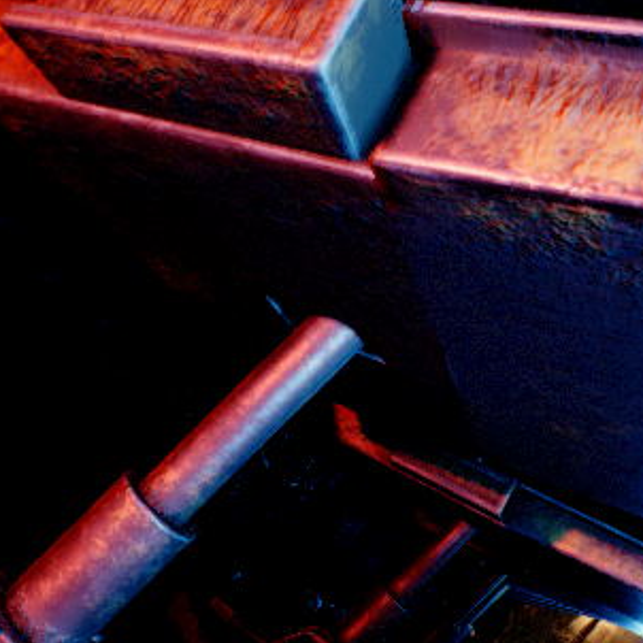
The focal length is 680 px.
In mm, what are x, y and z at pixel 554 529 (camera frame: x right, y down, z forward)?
(1191, 1079, 3431)

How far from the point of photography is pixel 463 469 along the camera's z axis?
11.8 feet

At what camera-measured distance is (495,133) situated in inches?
38.4

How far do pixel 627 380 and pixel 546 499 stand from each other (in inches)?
93.4

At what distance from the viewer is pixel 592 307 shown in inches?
44.2

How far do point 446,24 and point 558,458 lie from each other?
1.37m

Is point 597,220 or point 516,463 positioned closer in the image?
point 597,220

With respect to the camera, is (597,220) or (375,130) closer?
(597,220)

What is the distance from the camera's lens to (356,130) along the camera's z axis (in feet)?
3.46

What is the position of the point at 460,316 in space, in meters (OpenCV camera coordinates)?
(0.27, 0.00, 1.38)

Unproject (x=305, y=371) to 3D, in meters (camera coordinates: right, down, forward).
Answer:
(-0.05, 0.14, 1.80)

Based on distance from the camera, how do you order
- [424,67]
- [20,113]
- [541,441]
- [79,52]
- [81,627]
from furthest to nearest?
1. [541,441]
2. [81,627]
3. [20,113]
4. [79,52]
5. [424,67]

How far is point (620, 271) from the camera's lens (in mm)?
998

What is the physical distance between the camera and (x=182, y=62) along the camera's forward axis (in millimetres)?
1067

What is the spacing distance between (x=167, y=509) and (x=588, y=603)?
5360mm

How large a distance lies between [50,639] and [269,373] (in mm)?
896

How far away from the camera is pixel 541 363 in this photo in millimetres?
1412

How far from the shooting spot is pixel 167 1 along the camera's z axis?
1.14 metres

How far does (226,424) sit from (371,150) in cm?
93

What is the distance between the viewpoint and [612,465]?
1.83 metres

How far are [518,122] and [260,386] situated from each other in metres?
1.03

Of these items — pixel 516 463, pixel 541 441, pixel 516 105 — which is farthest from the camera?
pixel 516 463

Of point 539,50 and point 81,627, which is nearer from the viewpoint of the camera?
point 539,50
